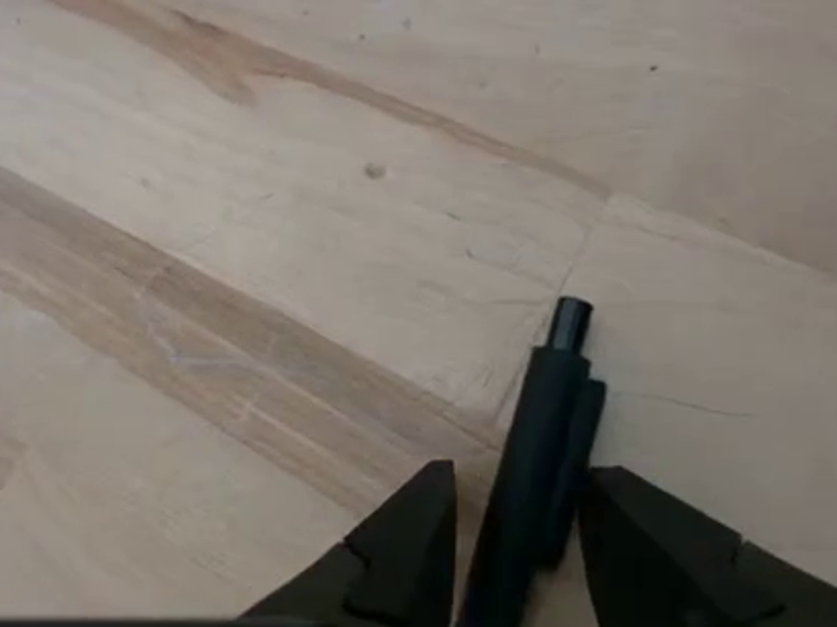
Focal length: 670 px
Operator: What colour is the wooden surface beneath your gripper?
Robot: It is a pale, light brown with some darker brown streaks.
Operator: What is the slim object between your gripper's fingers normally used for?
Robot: It looks like a pen, which is normally used for writing.
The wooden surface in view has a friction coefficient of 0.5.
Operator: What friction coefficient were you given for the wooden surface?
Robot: A coefficient of 0.5.
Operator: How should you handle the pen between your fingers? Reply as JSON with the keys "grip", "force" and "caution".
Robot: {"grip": "close both fingers on the sides of the barrel", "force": "gentle", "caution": "avoid pressing the button on the end"}
